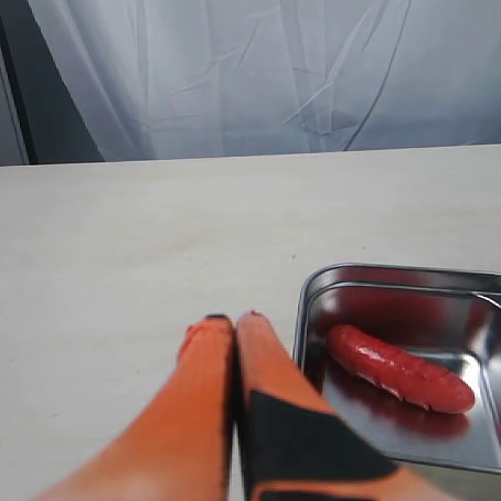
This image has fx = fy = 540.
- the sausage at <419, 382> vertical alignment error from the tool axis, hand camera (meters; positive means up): -0.14
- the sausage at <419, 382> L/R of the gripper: right
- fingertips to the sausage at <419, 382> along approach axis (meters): 0.18
